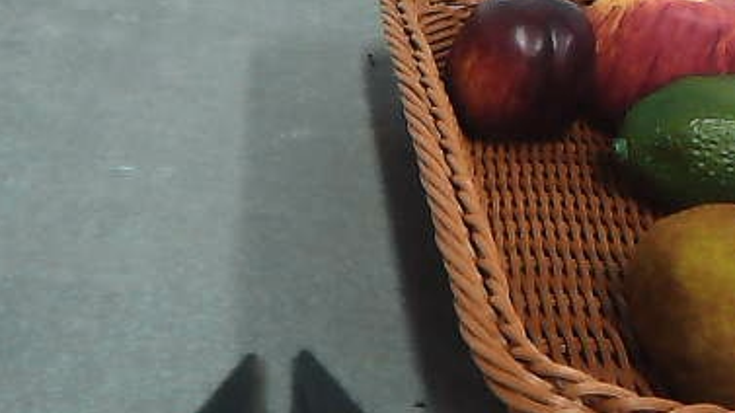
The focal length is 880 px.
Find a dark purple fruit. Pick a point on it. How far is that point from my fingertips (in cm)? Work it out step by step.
Where the fingertips would meet: at (286, 379), depth ≈ 12.3 cm
Dark purple fruit: at (523, 53), depth ≈ 36.5 cm
Ahead = object depth - fingertip depth = 36.5 - 12.3 = 24.2 cm
Right of the fingertips ≈ 9.9 cm
Down from the fingertips ≈ -7.6 cm
Total distance = √(ahead² + right² + down²) = √(24.2² + 9.9² + (-7.6)²) = 27.2 cm
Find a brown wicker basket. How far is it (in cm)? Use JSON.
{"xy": [541, 225], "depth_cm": 34.5}
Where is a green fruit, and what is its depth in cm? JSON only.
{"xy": [708, 137], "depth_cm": 33.0}
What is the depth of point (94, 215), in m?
0.34
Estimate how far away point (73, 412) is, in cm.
26.2
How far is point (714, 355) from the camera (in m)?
0.25
